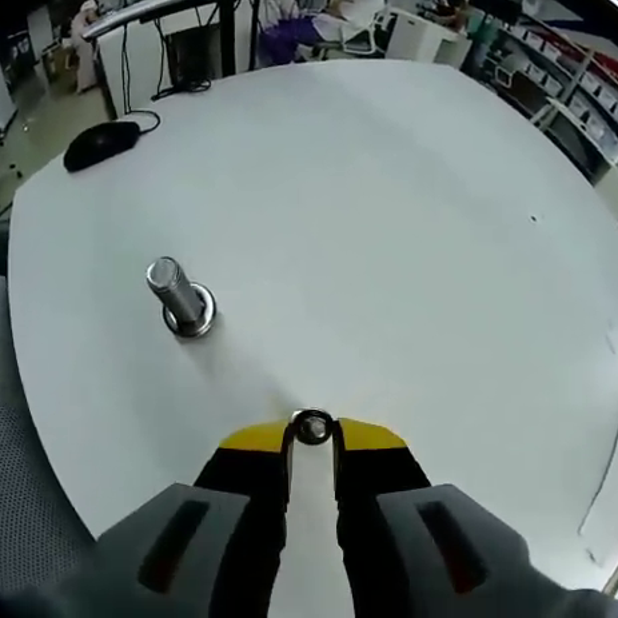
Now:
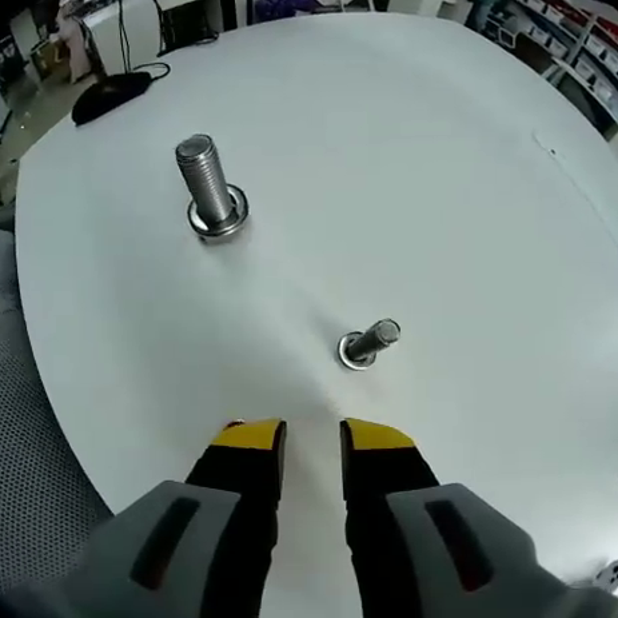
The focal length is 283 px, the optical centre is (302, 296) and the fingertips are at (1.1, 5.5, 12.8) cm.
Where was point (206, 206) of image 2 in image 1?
[177, 312]
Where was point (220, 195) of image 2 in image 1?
[190, 303]
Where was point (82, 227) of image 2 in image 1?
[70, 294]
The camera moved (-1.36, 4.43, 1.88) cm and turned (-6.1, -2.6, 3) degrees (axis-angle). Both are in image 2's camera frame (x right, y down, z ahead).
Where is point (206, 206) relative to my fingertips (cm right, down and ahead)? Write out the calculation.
Same point in image 1: (177, 312)
Lens distortion: too large to triangulate
Depth ≈ 13.8 cm
Right of the camera ≈ -5.1 cm
Down from the camera ≈ -4.8 cm
From the fingertips = (right, down, depth) − fingertips = (-5.1, -4.8, 13.8) − (1.1, 5.5, 12.8) = (-6.2, -10.3, 1.0) cm
Between the fingers? no
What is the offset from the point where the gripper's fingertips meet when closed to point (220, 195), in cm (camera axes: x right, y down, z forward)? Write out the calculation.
Same point in image 1: (190, 303)
Lens distortion: too large to triangulate
Depth ≈ 13.5 cm
Right of the camera ≈ -4.2 cm
Down from the camera ≈ -5.2 cm
From the fingertips = (right, down, depth) − fingertips = (-4.2, -5.2, 13.5) − (1.1, 5.5, 12.8) = (-5.3, -10.7, 0.7) cm
Between the fingers? no
